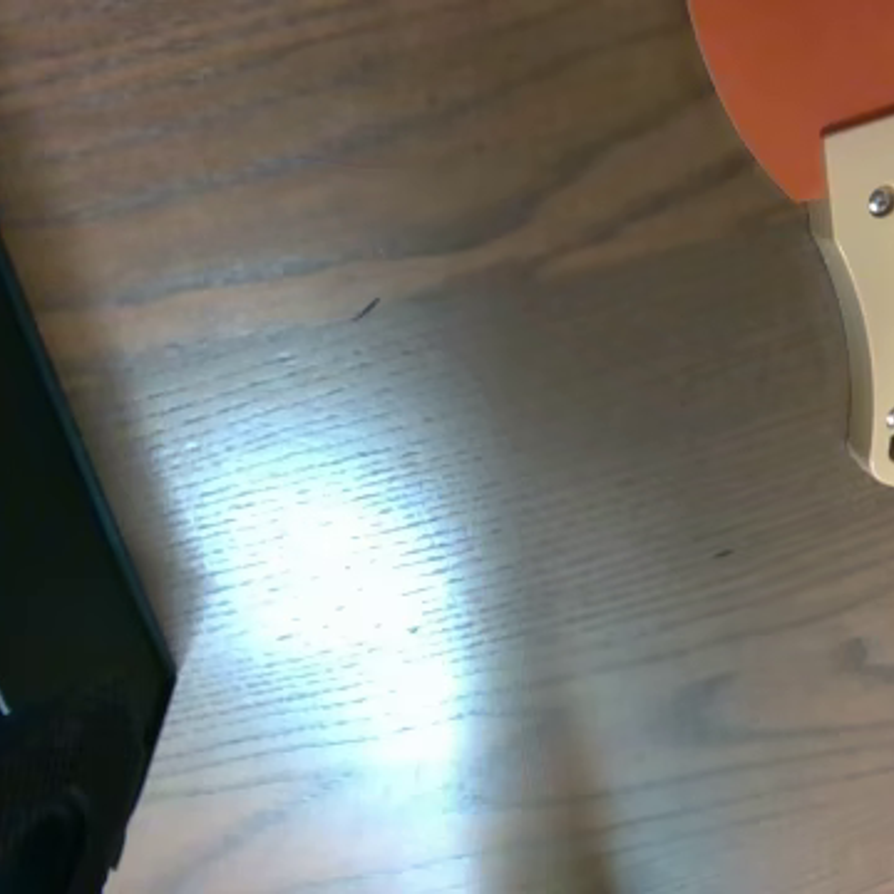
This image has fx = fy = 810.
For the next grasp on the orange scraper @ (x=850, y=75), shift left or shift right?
For the orange scraper @ (x=850, y=75), it's right.
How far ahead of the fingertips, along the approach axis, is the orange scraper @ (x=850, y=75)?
Close to 0.181 m.
